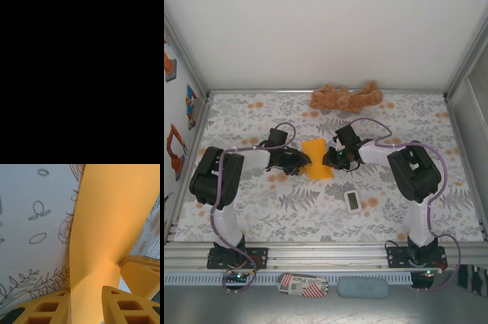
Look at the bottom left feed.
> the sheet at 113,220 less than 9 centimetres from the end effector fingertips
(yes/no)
yes
